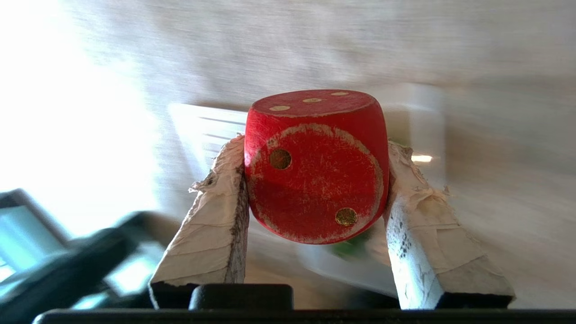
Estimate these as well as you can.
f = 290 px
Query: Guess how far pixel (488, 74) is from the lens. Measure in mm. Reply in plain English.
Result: Maybe 281 mm.
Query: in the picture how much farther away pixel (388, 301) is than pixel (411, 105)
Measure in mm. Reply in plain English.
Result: It's 173 mm deeper.
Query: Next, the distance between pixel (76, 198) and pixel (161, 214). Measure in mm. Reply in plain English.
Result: Around 509 mm.
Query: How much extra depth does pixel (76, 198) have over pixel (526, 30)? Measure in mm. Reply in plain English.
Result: About 799 mm further away.
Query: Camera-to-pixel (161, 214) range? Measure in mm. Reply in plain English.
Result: About 777 mm.
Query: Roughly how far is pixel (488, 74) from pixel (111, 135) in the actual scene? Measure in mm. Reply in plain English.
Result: About 748 mm, straight-line.
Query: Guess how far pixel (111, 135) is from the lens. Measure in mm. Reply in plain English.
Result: That's 698 mm.
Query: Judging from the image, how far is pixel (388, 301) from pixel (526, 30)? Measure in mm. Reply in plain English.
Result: It's about 441 mm.
